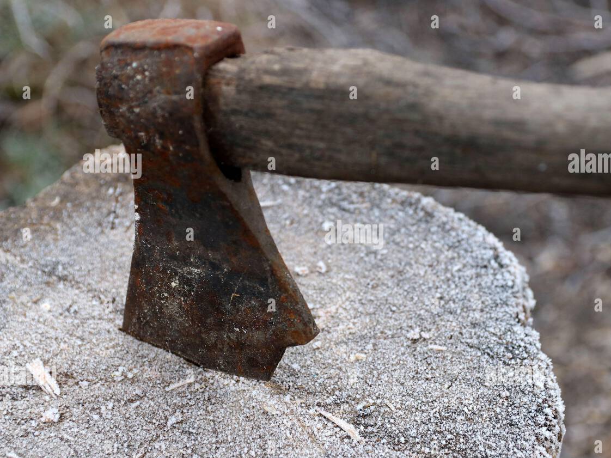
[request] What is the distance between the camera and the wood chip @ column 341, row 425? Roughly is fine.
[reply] approximately 0.40 meters
